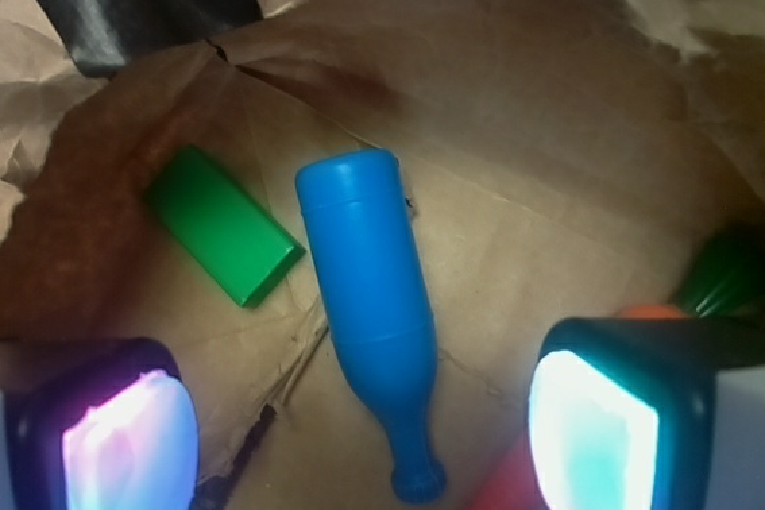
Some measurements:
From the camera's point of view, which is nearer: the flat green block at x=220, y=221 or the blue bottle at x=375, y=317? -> I'd say the blue bottle.
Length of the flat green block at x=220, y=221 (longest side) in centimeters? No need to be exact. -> Looks like 6 cm.
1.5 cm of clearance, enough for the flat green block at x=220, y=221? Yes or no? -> No
